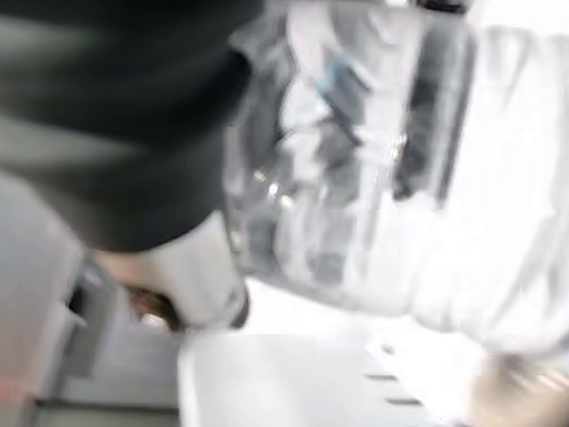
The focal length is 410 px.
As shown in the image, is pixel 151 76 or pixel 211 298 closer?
pixel 151 76

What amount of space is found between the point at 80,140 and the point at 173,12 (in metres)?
0.024

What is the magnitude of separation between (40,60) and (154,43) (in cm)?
1.6

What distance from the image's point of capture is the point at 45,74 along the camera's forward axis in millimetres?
56

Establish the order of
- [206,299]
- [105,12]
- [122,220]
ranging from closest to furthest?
[105,12] < [122,220] < [206,299]

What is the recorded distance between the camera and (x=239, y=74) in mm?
83

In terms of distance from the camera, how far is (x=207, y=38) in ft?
0.204

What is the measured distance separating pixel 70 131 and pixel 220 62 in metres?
0.026

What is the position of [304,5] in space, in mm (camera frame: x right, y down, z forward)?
(6, -63, 124)

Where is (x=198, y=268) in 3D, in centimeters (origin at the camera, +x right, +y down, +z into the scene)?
(-2.1, 1.4, 10.2)

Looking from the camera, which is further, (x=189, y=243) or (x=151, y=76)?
(x=189, y=243)

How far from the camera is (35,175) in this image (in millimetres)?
67

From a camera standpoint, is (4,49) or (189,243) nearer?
(4,49)

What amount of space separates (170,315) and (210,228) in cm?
3.4

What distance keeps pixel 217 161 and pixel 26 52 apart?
0.043m

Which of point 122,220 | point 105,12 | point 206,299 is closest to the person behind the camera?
point 105,12

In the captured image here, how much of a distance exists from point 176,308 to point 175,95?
69 mm

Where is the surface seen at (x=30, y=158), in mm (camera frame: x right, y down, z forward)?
(-39, -9, 64)

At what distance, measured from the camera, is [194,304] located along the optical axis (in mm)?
115

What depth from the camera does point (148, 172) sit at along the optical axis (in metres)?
0.070

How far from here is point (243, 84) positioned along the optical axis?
0.090 meters

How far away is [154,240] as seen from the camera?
0.084 metres

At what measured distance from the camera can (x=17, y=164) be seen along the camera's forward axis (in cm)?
6.6
